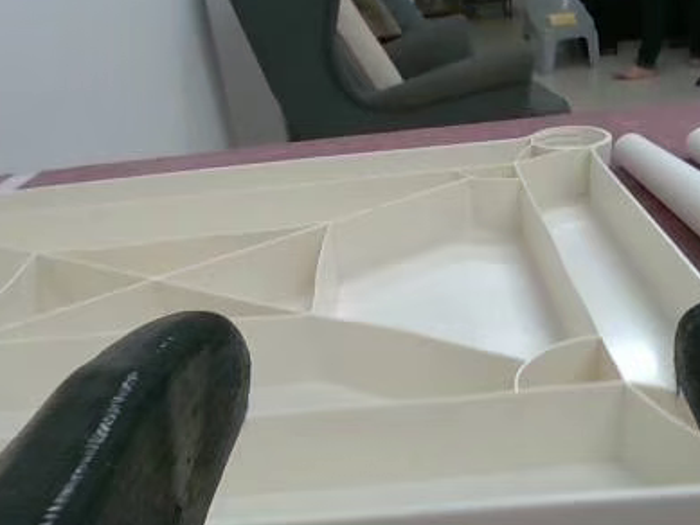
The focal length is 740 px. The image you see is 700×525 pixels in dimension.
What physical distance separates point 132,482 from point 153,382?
0.01 metres

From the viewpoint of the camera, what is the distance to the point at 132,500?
0.07 meters

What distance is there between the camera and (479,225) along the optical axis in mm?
392

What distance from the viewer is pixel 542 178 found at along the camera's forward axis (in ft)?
1.34

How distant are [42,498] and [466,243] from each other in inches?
13.41

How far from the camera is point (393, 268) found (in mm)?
370

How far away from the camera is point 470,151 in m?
0.43

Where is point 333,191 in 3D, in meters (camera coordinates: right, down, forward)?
(-0.008, -0.039, 0.406)

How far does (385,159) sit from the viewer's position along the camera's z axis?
426 millimetres

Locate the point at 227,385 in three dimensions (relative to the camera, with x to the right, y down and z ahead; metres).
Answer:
(-0.016, 0.016, 0.096)

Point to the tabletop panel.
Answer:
(367,313)

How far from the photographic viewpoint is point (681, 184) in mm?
396

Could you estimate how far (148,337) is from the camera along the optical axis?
84mm

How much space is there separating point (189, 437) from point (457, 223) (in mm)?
318

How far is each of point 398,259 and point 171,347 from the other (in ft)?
0.97
